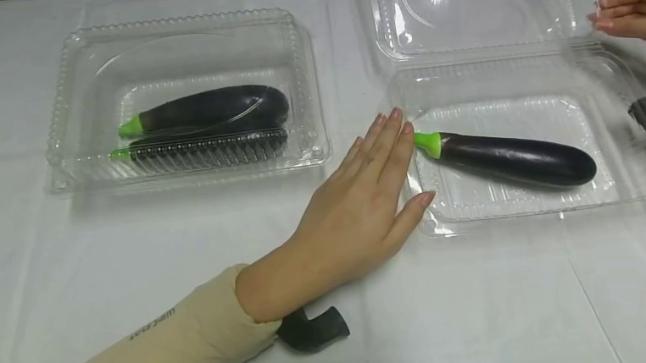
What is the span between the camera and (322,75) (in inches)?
18.43

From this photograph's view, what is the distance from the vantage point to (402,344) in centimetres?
37.2

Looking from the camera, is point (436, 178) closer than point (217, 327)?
No

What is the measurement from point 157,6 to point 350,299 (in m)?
0.42

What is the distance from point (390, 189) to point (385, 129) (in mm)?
66

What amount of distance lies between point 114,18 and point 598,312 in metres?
0.58

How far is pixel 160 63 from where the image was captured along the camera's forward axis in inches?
18.04

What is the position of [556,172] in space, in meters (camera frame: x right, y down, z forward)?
(0.211, -0.009, 0.392)

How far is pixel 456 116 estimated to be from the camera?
1.438 ft

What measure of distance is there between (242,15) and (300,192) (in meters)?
0.19

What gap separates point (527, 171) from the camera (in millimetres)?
397

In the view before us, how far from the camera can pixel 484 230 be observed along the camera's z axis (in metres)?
0.40

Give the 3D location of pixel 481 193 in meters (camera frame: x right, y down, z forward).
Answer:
(0.148, 0.012, 0.412)

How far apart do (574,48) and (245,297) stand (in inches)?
17.18

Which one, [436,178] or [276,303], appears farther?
[436,178]

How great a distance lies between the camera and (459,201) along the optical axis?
1.346 ft

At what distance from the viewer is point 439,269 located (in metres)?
0.39

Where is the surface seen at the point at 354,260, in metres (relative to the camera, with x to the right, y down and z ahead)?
(0.023, 0.062, 0.326)

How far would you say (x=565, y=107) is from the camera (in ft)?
1.43

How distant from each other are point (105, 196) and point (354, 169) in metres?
0.24
